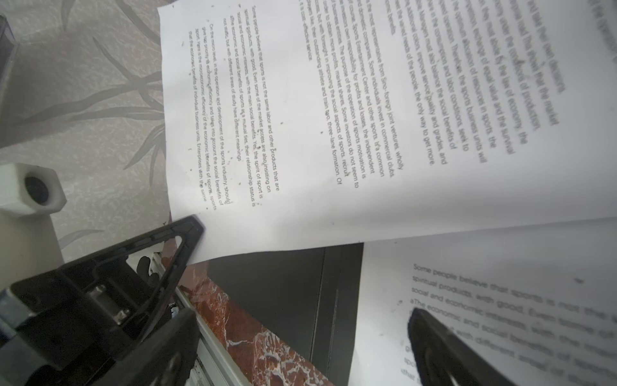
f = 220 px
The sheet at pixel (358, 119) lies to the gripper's right.
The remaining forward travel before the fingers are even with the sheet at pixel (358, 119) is 89 millimetres.
